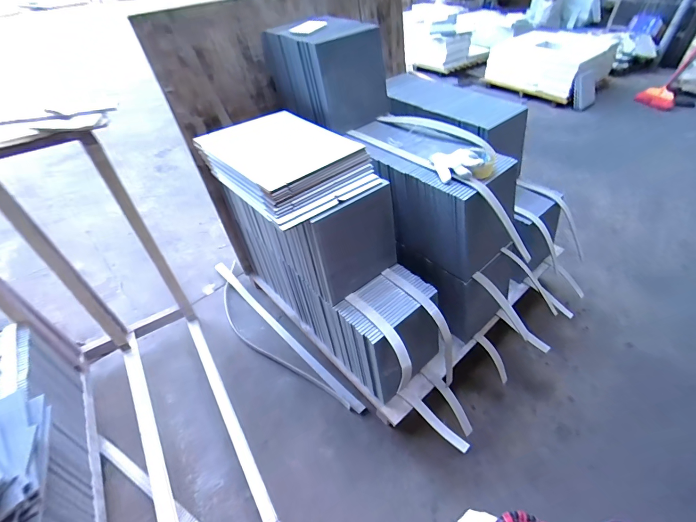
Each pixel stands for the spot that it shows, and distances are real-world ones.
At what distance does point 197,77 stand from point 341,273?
34.69 inches

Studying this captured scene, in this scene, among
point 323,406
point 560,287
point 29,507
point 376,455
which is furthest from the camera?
point 560,287

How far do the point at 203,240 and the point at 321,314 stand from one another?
1.257 metres

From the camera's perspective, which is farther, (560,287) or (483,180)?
(560,287)

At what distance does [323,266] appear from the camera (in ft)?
3.328

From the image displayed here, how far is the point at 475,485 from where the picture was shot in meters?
1.170

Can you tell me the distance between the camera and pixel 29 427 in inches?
33.06

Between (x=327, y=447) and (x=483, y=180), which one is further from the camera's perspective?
(x=327, y=447)

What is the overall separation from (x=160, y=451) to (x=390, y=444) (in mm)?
789

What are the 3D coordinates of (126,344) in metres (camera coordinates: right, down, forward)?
(-0.895, 0.339, 1.378)

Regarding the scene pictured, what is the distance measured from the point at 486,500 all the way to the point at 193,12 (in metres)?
1.919

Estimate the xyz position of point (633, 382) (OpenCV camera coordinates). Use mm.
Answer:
(1192, 509, 1417)

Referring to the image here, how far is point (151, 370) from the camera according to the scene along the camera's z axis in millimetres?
1500

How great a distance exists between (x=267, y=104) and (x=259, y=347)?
3.495 feet

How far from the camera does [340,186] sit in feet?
3.365

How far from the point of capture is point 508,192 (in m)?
1.263

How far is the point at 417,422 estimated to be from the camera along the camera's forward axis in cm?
127.3

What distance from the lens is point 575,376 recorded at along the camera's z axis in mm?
1366

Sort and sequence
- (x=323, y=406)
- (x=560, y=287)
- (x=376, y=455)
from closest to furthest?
(x=376, y=455), (x=323, y=406), (x=560, y=287)

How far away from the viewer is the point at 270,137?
1190 millimetres

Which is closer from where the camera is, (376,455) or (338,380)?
(376,455)

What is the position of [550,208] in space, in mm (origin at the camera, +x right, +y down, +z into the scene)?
(975, -253, 1637)

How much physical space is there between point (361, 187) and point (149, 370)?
1.238 meters
